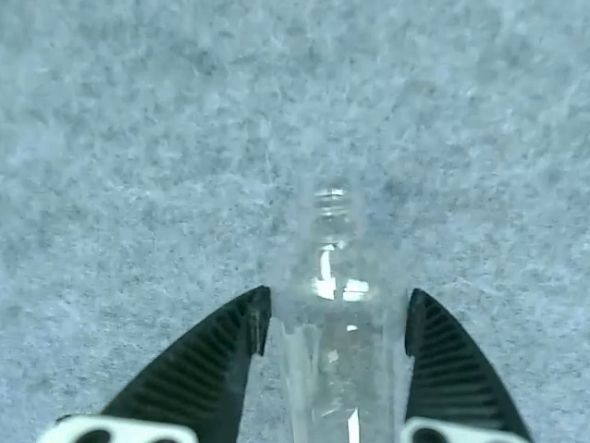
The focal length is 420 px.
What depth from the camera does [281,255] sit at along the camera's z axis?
143 mm

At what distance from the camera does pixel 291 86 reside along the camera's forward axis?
11.4 centimetres

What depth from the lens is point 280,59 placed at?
111 mm

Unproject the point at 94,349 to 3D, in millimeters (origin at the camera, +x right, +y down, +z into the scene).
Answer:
(-85, 54, 180)

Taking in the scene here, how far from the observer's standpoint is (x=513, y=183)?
119 millimetres

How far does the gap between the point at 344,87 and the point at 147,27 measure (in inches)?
2.16

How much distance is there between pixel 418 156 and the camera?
0.390ft

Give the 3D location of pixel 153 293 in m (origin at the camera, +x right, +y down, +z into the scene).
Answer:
(-0.054, 0.027, 0.160)

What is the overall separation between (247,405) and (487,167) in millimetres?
139

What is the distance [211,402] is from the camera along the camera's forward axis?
3.29 inches

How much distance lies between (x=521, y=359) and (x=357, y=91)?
115 mm

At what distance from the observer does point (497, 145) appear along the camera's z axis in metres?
0.114

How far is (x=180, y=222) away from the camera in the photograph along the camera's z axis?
142 millimetres

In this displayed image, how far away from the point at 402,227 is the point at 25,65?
0.122 meters

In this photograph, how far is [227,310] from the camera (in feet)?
0.364

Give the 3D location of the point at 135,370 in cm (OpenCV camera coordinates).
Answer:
(-7.0, 6.5, 18.4)

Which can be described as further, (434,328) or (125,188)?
(125,188)

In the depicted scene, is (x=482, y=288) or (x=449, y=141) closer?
(x=449, y=141)

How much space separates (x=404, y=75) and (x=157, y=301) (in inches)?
4.70

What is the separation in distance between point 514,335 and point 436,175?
0.069 metres

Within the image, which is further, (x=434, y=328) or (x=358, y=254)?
(x=358, y=254)
